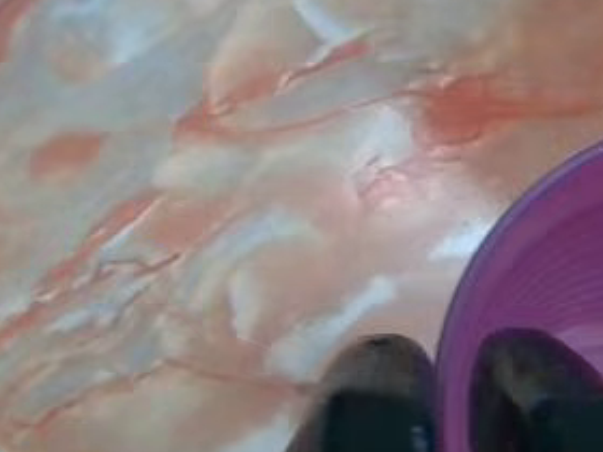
Query: What depth would a depth sensor at the camera report for point <578, 330>?
A. 13.1 in
B. 6.5 in
Result: B.
Query: Where along the depth axis is point <343, 46>, counting from the camera?
A. 25.6 in
B. 39.5 in
C. 10.7 in
D. 16.6 in
Result: C.
Query: Identify the one closer to the camera: point <128, 315> or point <302, 444>.
A. point <128, 315>
B. point <302, 444>
Result: B.
Query: Depth of point <388, 283> from the viewer?
A. 8.5 in
B. 14.9 in
Result: A.
Query: Range to point <235, 438>?
A. 8.1 in
B. 16.2 in
Result: A.
Query: the depth at point <250, 162>?
A. 10.1 in
B. 14.2 in
C. 7.2 in
Result: A.
Query: Based on this photo, what's the distance between point <128, 315> and point <250, 162>?
A. 1.5 in
B. 2.2 in
C. 3.1 in
D. 4.5 in
Result: B.
